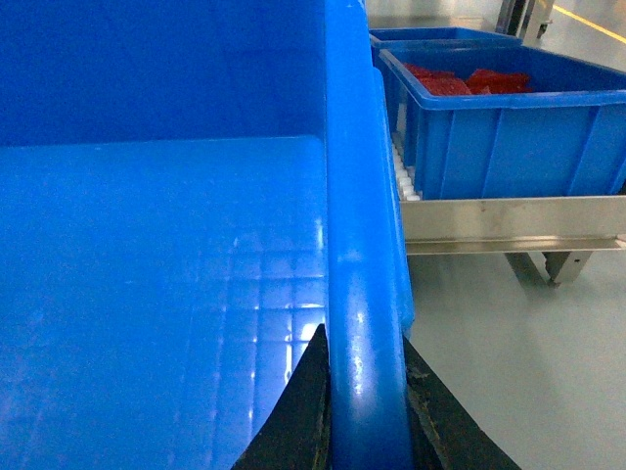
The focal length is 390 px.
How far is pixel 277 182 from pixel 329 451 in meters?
0.247

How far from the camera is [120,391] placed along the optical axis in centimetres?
22.7

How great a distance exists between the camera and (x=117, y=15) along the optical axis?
221 millimetres

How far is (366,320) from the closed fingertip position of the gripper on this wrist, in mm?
18

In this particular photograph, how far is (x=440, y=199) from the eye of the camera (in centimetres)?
63.7

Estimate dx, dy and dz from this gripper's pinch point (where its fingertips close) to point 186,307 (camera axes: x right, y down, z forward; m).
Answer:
(-0.095, 0.019, 0.153)

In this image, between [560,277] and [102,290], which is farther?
[560,277]

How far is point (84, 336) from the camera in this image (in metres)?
0.246

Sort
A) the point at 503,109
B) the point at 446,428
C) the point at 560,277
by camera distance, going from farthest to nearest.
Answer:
the point at 560,277
the point at 503,109
the point at 446,428

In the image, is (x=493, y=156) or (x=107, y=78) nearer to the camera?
(x=107, y=78)

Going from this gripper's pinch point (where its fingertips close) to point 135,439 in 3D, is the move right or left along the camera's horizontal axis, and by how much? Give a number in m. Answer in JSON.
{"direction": "left", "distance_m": 0.110}

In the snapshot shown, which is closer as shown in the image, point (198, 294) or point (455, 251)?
point (198, 294)

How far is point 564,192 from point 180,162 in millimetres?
605

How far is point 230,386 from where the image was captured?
0.227m

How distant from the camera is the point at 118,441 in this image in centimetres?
21.6

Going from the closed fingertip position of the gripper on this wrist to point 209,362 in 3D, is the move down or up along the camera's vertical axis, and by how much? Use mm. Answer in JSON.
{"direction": "down", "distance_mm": 49}

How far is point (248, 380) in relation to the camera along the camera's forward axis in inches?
8.99

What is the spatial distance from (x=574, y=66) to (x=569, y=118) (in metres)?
0.324

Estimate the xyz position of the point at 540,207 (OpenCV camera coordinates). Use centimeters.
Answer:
(33.6, -5.4, 59.7)

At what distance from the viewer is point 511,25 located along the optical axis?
44.22 inches

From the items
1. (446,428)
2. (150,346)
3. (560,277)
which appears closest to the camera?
(446,428)

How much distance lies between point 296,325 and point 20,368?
16.7cm

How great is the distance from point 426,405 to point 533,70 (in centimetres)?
104.7

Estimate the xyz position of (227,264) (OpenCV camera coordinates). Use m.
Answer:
(-0.063, 0.015, 0.270)

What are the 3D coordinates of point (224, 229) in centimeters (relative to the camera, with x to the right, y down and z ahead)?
(-6.8, -1.0, 28.3)

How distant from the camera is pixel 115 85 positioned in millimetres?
279

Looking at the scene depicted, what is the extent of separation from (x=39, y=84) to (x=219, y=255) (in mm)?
176
